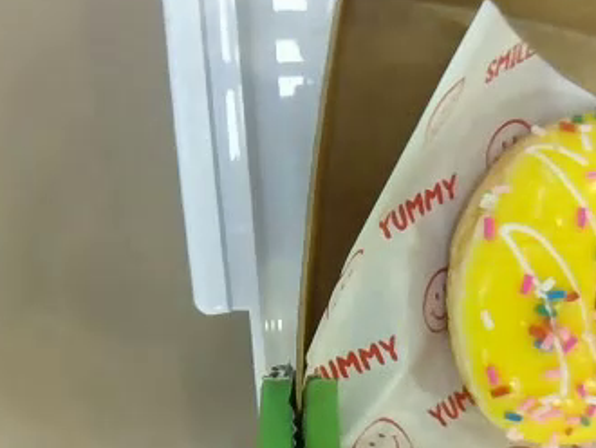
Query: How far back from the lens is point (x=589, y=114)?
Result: 0.154 metres.
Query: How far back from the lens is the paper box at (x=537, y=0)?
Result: 0.156 metres.
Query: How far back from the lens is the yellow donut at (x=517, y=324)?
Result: 0.148 metres.
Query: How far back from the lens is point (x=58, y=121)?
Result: 0.199 metres.
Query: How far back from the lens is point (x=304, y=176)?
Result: 0.194 metres.
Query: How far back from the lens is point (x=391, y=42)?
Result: 0.176 metres.
